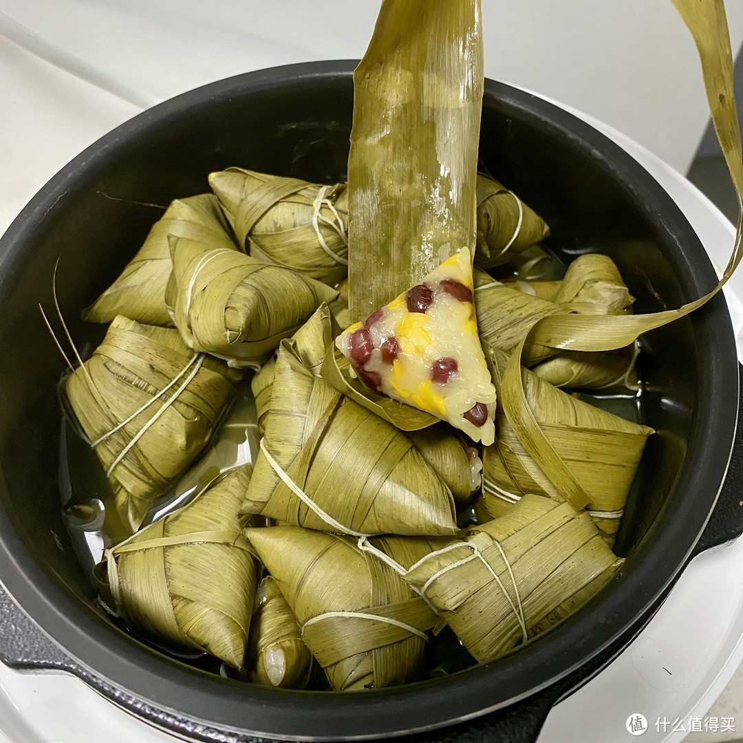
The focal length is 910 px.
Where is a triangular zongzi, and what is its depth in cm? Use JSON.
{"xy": [146, 408], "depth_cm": 31.9}
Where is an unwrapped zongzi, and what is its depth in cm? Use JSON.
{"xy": [429, 350], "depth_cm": 29.0}
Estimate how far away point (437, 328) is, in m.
0.29
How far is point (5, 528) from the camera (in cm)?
25.7
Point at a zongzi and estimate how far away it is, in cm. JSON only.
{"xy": [514, 574], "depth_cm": 27.9}
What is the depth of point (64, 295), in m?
0.32
